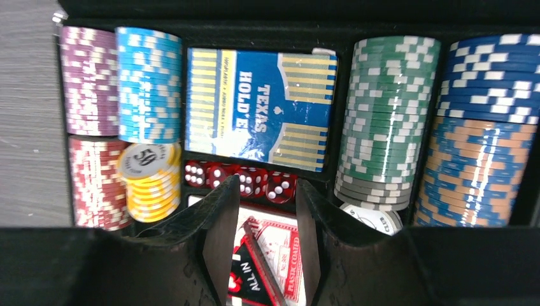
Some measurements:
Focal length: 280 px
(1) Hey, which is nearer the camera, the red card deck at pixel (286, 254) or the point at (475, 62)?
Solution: The closer one is the point at (475, 62).
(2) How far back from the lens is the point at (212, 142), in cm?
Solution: The camera is 17.6 centimeters from the point at (212, 142).
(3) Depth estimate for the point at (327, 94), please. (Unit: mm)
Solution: It's about 150 millimeters away.
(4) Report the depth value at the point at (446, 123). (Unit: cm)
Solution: Roughly 12.9 centimeters.
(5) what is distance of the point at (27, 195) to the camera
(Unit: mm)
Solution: Its depth is about 280 millimeters.
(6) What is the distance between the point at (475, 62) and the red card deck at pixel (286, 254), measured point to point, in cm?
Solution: Straight line: 14.4 centimeters.
